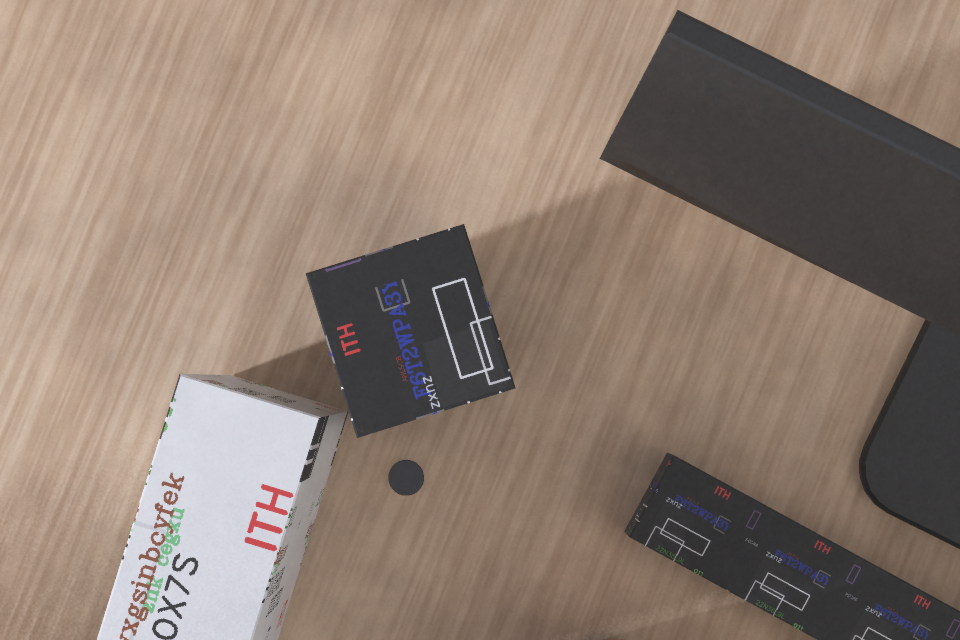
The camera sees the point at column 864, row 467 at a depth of 114.2 centimeters.
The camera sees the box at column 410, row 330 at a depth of 95.4 centimeters.
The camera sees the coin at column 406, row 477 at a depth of 114.9 centimeters.
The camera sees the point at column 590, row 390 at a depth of 115.3 centimeters.
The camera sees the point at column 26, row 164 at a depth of 115.6 centimeters.
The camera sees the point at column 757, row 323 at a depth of 115.4 centimeters.
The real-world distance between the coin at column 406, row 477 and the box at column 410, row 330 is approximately 21.0 centimeters.
